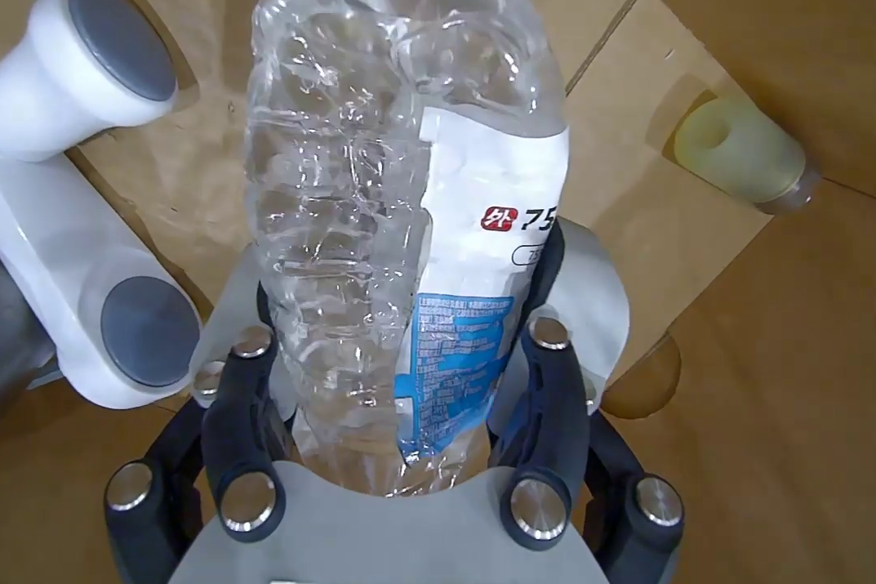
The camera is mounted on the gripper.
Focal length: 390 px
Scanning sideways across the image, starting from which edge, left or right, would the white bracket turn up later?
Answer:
Right
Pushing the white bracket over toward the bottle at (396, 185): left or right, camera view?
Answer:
Right
